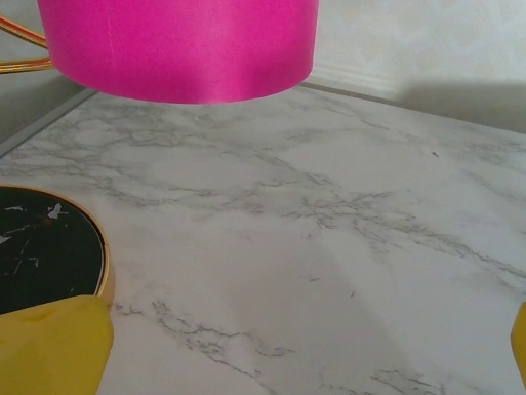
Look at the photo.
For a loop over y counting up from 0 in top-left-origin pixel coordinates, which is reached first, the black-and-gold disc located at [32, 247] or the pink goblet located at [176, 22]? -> the pink goblet
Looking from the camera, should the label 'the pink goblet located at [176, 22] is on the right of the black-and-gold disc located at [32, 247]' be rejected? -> no
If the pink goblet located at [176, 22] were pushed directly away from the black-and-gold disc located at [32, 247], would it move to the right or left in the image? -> right
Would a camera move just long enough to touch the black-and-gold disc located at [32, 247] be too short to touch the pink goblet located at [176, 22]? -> no
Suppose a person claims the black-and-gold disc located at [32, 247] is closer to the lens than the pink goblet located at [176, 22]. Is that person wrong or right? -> wrong
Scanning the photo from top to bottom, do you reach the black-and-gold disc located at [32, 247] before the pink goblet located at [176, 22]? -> no
